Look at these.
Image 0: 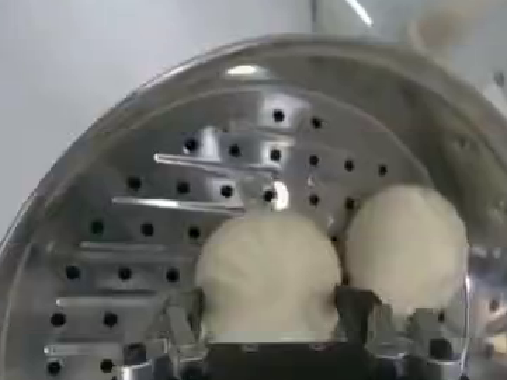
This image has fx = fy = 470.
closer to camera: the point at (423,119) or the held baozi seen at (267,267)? The held baozi seen at (267,267)
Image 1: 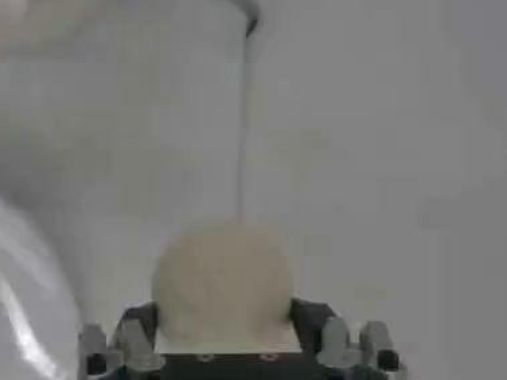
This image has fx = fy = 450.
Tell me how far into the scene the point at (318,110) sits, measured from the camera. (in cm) Approx. 48.8 centimetres
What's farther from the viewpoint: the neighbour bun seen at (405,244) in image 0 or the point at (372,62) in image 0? The neighbour bun seen at (405,244) in image 0
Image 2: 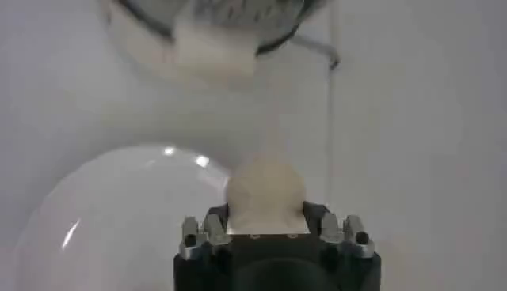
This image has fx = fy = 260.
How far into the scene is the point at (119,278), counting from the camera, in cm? Approx. 36.7 centimetres
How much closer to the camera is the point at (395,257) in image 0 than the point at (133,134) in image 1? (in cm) 17.2 centimetres
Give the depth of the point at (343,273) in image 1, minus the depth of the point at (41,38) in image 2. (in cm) 12.3 centimetres
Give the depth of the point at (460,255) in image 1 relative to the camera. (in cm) Approx. 59.4 centimetres
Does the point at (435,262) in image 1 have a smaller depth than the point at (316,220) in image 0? No
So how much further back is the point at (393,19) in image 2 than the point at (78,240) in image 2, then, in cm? Approx. 22.5 centimetres
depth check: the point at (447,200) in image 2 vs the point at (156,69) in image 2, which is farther The point at (447,200) in image 2
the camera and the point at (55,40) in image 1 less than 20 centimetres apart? No
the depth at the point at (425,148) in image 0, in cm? Approx. 28.4 centimetres
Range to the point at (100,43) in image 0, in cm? Approx. 38.6 centimetres
